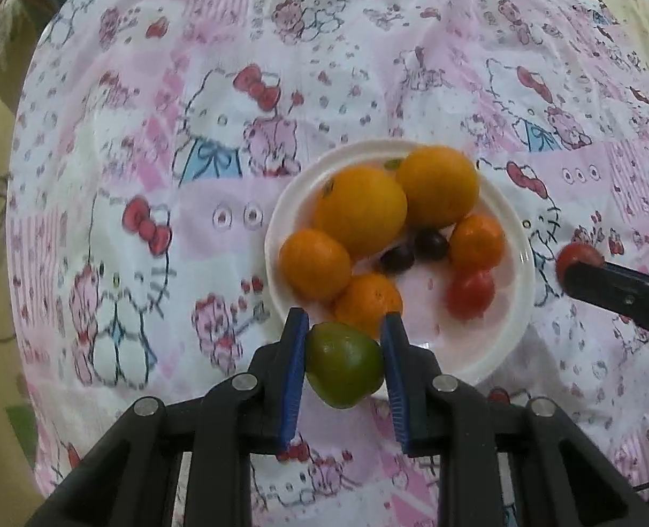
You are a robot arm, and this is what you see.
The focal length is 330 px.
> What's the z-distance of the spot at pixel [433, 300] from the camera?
The spot at pixel [433, 300] sits about 23.2 cm away.
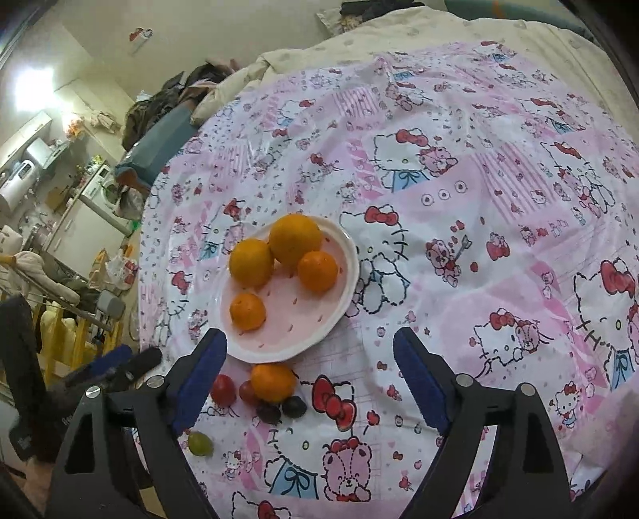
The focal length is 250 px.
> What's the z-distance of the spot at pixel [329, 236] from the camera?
The spot at pixel [329, 236] sits about 29.8 cm away.
